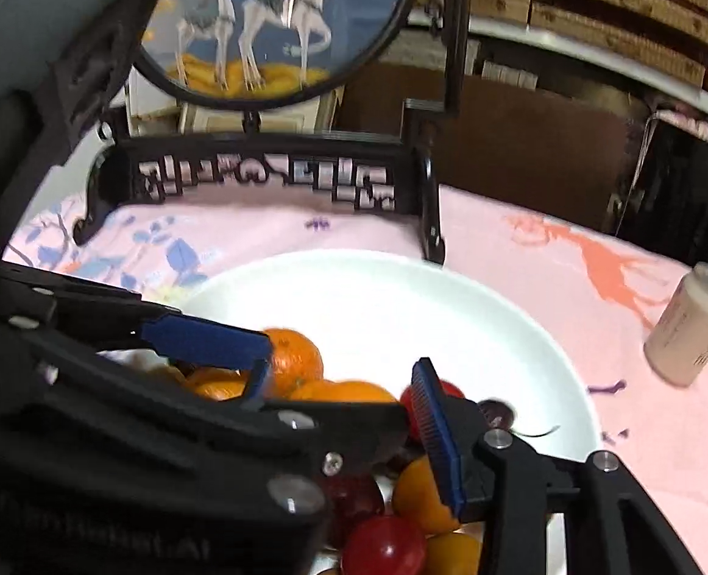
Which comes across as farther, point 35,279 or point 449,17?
point 449,17

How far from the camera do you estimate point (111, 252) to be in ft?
1.025

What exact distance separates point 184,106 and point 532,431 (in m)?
1.445

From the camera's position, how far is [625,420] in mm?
197

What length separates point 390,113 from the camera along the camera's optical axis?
0.999 meters

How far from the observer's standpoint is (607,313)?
0.970ft

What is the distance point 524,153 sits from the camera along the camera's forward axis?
0.884 m

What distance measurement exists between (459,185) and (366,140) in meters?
0.736

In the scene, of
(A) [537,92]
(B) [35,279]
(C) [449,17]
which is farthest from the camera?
(A) [537,92]

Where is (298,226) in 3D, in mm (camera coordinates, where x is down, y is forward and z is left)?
(-61, 373, 56)

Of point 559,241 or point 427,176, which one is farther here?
point 559,241

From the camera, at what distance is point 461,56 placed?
0.291 metres

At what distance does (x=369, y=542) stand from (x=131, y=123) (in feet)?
4.710

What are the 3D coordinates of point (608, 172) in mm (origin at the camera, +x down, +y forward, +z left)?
(-294, 786, -674)

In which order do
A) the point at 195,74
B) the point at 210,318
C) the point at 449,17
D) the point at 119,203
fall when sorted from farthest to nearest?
1. the point at 119,203
2. the point at 195,74
3. the point at 449,17
4. the point at 210,318

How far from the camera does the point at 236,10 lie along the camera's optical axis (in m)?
0.266

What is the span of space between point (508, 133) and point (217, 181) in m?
0.812

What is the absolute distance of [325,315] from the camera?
0.254 meters

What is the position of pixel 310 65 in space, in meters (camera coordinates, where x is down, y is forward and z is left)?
(-0.208, 0.306, 0.040)

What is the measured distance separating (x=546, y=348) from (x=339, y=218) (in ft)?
0.828

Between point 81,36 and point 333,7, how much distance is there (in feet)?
1.052

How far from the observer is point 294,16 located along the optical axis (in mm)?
276

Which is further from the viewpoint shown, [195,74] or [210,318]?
[195,74]
